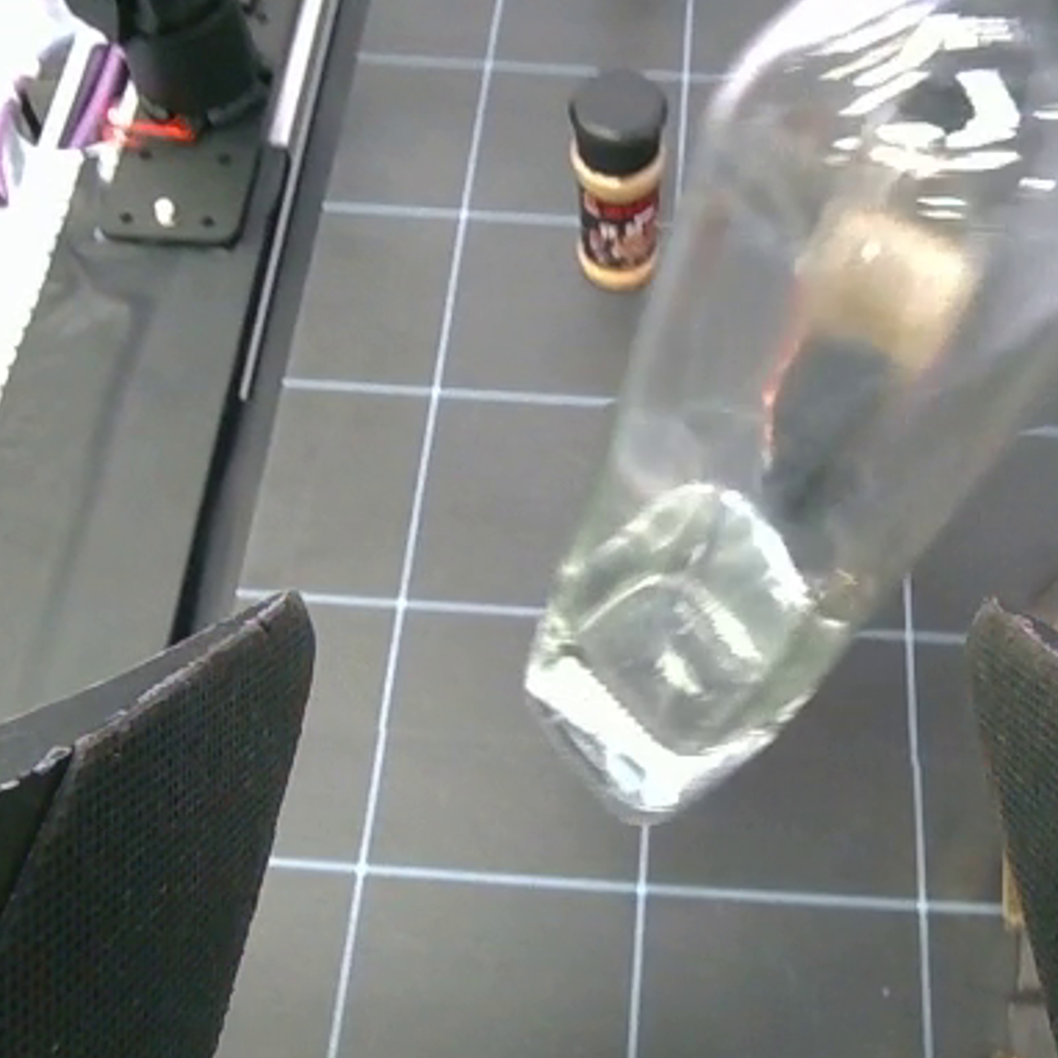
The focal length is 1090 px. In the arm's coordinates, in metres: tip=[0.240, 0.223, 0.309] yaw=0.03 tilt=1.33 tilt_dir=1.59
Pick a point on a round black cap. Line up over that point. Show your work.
Round black cap: pixel (616, 106)
Where the gripper would land: (601, 889)
Offset right in the picture: about -0.004 m
Offset up in the picture: about 0.290 m
Picture right, in the arm's axes = (cos(yaw), sin(yaw)) = (cos(0.03), sin(0.03)) = (1.000, 0.030)
Picture up, in the arm's axes = (-sin(yaw), cos(yaw)) = (-0.030, 1.000)
Move = offset right * picture right + offset up * picture up = -0.004 * (1.000, 0.030) + 0.290 * (-0.030, 1.000) = (-0.013, 0.290) m
Goal = tip + move = (0.240, 0.223) + (-0.013, 0.290) = (0.227, 0.513) m
Length of the move = sqrt((-0.013)^2 + 0.290^2) = 0.290 m
Lined up already (within 0.02 m)? 0.290 >= 0.02, so no
